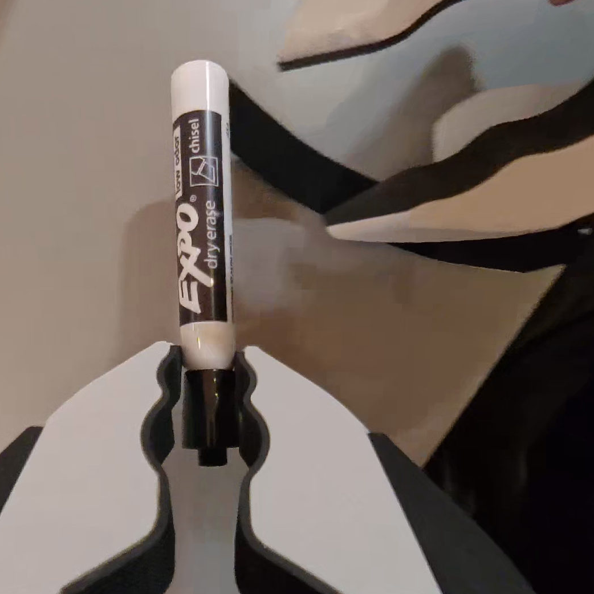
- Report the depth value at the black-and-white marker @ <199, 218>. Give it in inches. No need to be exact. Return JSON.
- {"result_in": 5}
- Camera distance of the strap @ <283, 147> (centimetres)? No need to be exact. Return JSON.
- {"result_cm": 19}
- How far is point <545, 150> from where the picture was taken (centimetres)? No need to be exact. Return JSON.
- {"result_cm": 12}
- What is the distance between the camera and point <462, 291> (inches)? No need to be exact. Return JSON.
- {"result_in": 9}
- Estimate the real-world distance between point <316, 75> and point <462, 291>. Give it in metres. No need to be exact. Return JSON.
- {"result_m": 0.11}
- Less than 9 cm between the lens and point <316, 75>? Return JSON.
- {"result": false}
